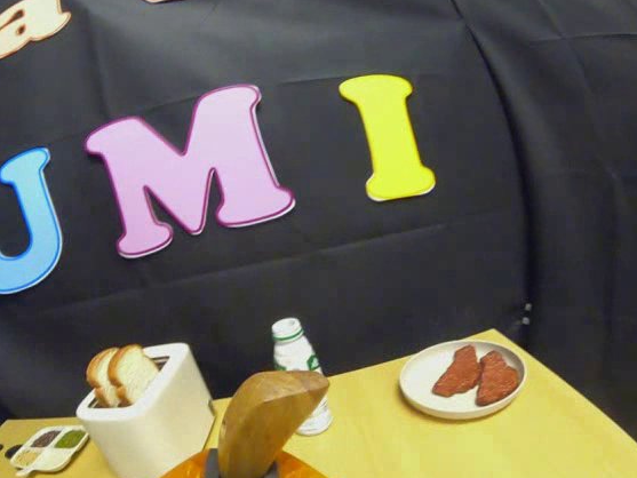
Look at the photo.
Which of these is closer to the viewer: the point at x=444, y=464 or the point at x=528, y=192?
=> The point at x=444, y=464.
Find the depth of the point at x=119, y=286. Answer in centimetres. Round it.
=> 63 centimetres.
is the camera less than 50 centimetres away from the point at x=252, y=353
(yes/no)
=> No.
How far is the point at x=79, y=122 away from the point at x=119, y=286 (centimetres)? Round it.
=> 40 centimetres.
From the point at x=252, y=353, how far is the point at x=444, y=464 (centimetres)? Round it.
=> 47 centimetres.
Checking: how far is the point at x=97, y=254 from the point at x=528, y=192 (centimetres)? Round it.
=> 100 centimetres.
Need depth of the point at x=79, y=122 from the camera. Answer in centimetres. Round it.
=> 59 centimetres.
